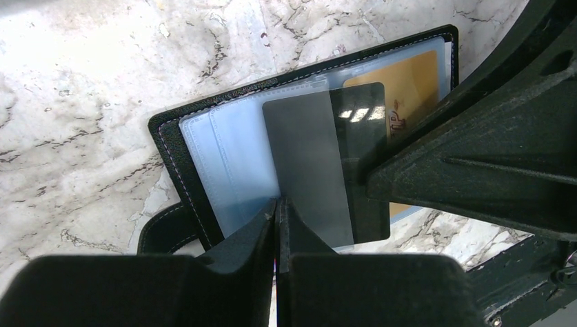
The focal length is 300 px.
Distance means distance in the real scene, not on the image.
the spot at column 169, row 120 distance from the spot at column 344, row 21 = 9 centimeters
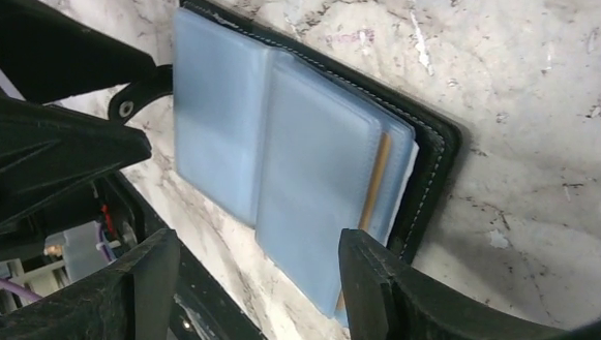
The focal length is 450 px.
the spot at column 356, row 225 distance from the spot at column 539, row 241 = 6 centimeters
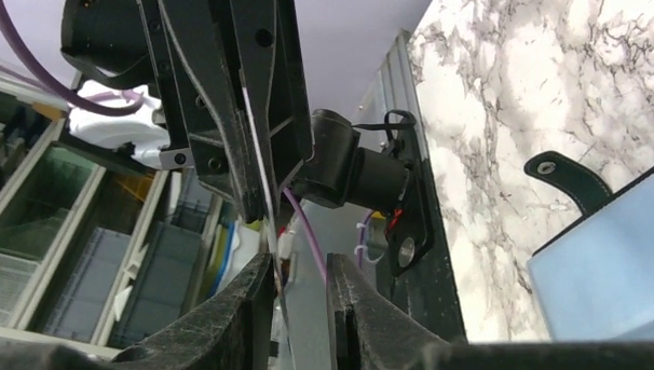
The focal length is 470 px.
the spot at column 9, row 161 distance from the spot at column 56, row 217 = 45 centimeters
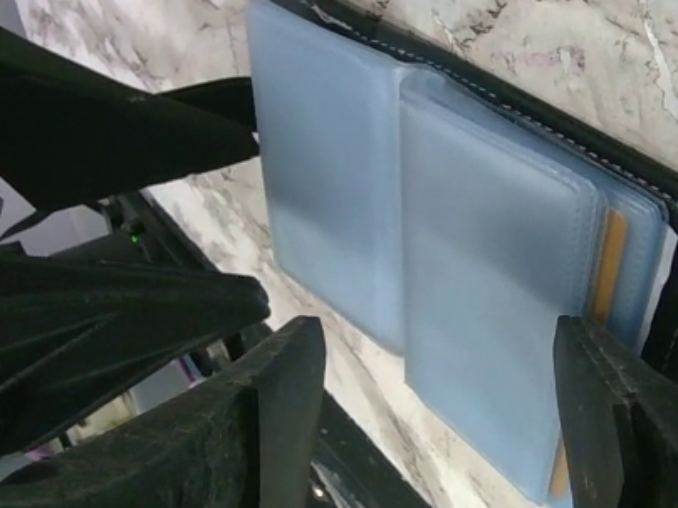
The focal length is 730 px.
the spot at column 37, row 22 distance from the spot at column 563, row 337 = 52 centimeters
